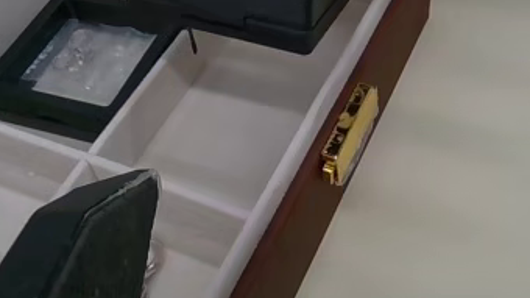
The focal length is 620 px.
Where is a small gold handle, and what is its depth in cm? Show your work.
Location: (343, 147)
Opposite edges: (327, 179), (373, 87)
Apparent size = sqrt((373 - 327)^2 + (179 - 87)^2) = 103 px
True size: about 3.5 cm
Distance = focal length * true size / apparent size = 620 * 3.5 / 103 = 21.1 cm
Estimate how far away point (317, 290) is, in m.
0.22
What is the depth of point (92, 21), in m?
0.29
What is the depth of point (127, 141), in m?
0.24
